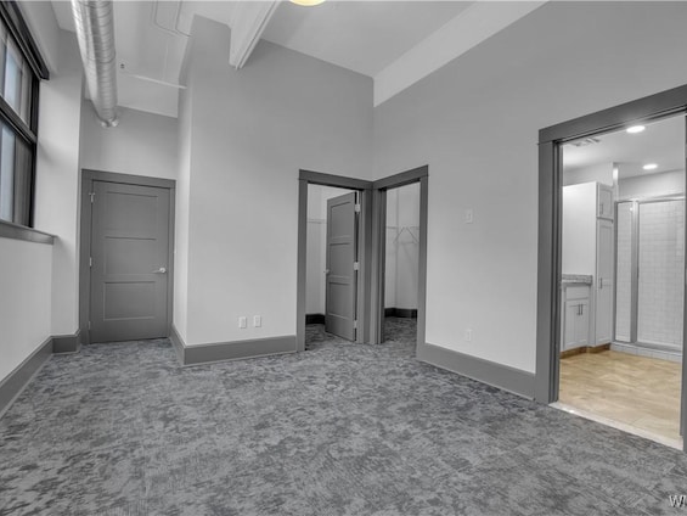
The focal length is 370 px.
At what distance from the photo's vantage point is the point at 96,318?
502 cm

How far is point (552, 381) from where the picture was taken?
2.92 meters

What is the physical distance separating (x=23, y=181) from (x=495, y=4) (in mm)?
5015

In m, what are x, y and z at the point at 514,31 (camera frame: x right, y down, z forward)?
(1.52, -2.01, 3.25)

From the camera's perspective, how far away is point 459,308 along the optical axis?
3.75m

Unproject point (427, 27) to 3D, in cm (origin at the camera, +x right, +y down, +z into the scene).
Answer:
(92, -251, 403)

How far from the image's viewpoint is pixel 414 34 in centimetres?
417

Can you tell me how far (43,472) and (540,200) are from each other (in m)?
3.68

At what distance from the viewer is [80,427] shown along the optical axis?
2.44 meters

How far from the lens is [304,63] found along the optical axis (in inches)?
183

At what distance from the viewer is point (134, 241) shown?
5.26 metres

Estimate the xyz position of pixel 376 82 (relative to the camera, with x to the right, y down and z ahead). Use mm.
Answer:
(463, -2439, 5146)

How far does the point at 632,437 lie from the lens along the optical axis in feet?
7.70

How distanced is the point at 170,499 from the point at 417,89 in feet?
14.4

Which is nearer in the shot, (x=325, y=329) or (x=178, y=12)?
(x=178, y=12)

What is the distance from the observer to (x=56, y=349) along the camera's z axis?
4325 millimetres

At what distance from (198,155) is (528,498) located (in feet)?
13.1

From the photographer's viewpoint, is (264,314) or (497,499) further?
(264,314)

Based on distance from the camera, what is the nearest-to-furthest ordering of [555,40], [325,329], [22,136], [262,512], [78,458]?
1. [262,512]
2. [78,458]
3. [555,40]
4. [22,136]
5. [325,329]

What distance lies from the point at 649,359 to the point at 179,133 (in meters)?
6.78

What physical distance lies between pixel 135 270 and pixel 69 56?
2658mm

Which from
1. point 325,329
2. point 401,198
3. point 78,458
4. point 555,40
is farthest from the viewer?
point 401,198

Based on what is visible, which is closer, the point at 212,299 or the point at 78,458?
the point at 78,458
